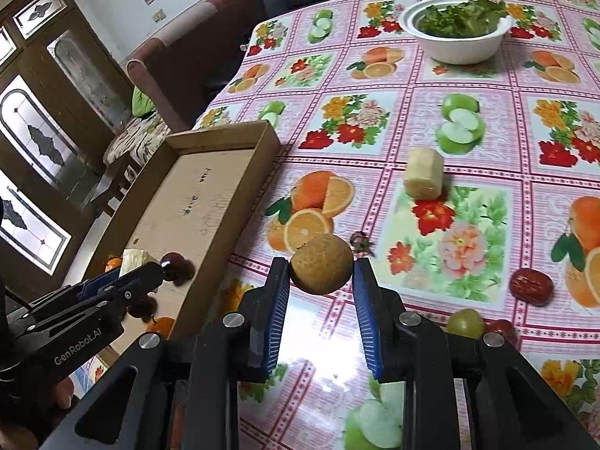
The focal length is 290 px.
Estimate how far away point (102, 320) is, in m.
0.102
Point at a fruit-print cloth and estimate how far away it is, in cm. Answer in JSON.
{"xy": [538, 190], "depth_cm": 17.4}
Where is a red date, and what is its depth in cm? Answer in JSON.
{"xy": [530, 286], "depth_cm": 12.7}
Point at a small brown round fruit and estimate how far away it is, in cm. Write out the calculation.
Position in the image: (323, 263)
Endpoints: (292, 280), (351, 250)
Span in pixels = sqrt((351 - 292)^2 + (280 - 250)^2) = 66 px
Real span: about 2.8 cm
Depth = focal length * real span / span in pixels = 290 * 2.8 / 66 = 12.3 cm
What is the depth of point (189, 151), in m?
0.390
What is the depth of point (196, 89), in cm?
131.8
